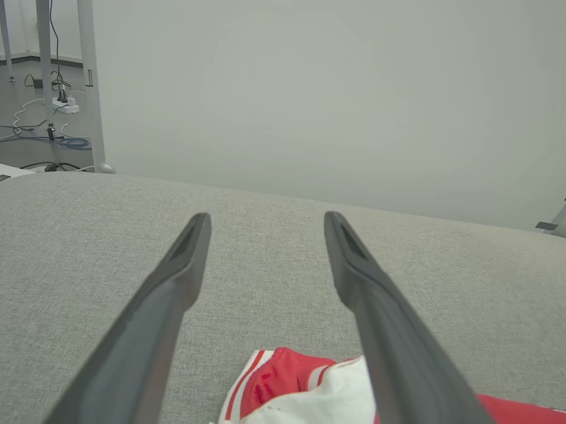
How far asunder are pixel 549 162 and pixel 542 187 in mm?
70

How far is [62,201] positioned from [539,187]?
1.013 m

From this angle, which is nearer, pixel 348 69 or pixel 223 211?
pixel 223 211

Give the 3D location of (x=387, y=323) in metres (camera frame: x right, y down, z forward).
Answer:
(0.023, 0.025, 0.067)

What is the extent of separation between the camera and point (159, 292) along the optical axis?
0.224ft

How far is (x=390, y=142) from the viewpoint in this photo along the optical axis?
2.185ft

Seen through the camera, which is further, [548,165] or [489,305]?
[548,165]

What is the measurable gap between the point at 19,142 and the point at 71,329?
1.430m

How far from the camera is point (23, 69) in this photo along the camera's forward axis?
1907mm

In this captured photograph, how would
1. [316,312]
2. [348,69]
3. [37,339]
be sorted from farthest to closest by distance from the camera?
[348,69] → [316,312] → [37,339]

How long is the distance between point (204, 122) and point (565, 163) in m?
0.862

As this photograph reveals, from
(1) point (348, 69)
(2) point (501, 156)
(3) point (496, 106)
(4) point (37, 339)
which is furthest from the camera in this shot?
(2) point (501, 156)

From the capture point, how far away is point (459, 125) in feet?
2.145

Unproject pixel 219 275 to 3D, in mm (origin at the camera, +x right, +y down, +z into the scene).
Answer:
(-62, 62, 281)

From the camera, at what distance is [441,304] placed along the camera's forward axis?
0.318m

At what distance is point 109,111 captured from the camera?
1.921 feet

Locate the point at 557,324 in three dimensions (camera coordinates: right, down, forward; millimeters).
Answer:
(306, 125, 337)

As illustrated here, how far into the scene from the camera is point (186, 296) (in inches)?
3.02

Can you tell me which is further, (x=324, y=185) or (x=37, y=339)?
(x=324, y=185)

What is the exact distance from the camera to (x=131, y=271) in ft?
0.851

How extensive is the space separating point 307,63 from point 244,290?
0.476 meters

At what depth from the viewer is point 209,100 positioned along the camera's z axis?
58.8 centimetres

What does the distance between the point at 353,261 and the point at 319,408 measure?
0.125 metres
